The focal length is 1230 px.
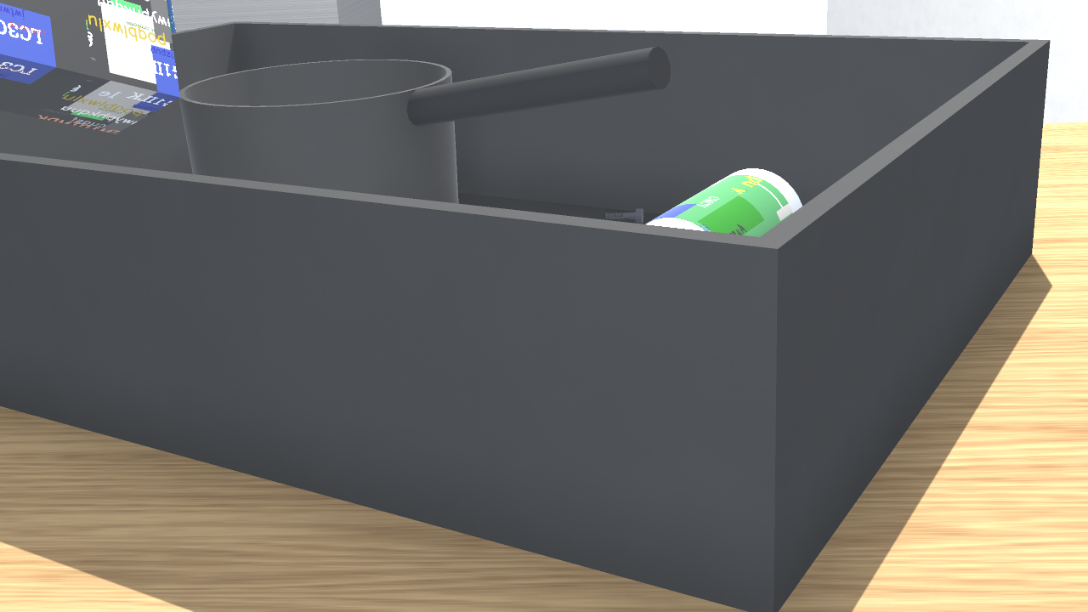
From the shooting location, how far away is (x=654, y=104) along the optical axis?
0.783 m

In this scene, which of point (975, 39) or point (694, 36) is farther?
point (694, 36)

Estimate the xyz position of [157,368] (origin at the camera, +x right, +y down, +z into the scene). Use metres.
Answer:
(-0.157, 0.025, 0.501)

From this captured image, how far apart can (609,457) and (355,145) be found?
370mm

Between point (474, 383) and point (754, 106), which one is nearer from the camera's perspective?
point (474, 383)

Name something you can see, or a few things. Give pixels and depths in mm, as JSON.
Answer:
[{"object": "bolt", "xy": [627, 216], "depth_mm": 787}]

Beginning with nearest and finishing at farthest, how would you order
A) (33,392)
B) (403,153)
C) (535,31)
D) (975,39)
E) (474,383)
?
(474,383)
(33,392)
(975,39)
(403,153)
(535,31)

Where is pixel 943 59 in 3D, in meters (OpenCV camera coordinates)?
(0.222, -0.137, 0.682)

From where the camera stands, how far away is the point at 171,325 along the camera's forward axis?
488 millimetres

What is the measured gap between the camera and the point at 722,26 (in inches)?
150.91

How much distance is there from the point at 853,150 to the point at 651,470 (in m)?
0.396

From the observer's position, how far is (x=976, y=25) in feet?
16.462

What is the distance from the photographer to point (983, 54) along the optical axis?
0.670m

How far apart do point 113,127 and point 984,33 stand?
4.791 meters

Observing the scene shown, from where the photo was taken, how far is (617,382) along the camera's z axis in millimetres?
383

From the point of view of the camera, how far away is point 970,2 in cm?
502.7

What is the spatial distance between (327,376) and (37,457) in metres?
0.154

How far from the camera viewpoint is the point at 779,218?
64.2 centimetres
